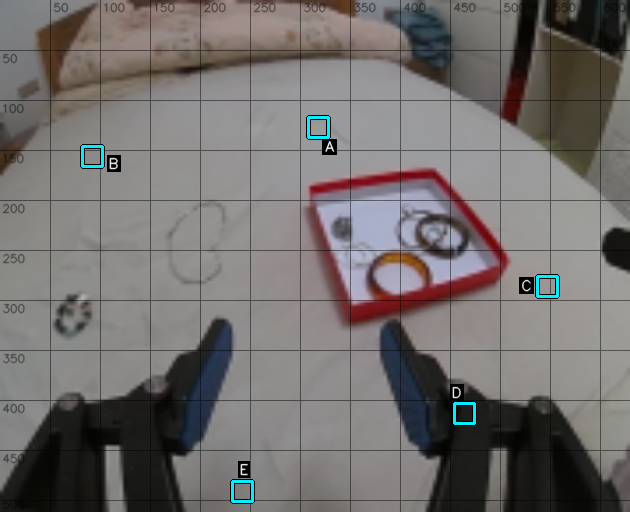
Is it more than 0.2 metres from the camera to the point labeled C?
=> Yes
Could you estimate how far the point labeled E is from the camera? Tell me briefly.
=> The depth is 0.204 metres.
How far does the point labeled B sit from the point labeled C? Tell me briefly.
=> Just about 0.997 metres.
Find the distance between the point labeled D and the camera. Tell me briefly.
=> The depth is 0.067 metres.
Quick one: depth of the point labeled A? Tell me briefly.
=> About 0.651 metres.
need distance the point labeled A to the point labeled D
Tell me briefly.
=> 0.670 metres or so.
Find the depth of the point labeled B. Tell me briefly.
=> I'd say 0.631 metres.
